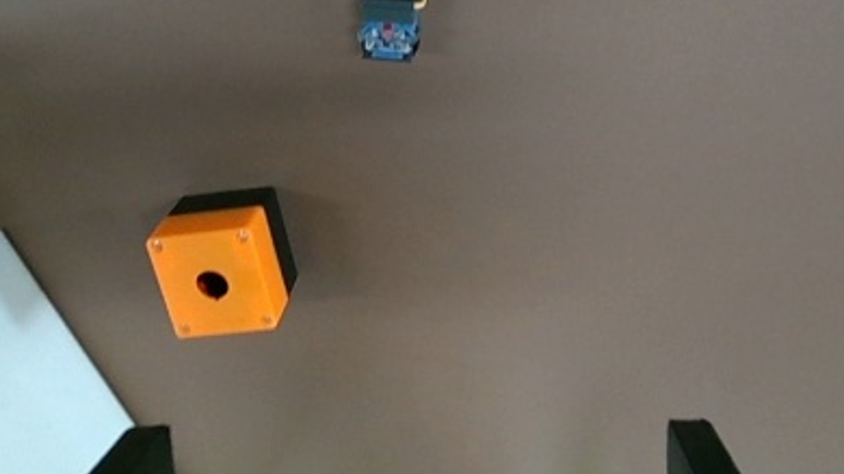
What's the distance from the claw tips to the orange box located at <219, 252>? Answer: around 416mm
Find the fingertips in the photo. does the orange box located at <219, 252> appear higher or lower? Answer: higher
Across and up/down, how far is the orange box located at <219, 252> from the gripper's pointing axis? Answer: left by 154mm, down by 64mm
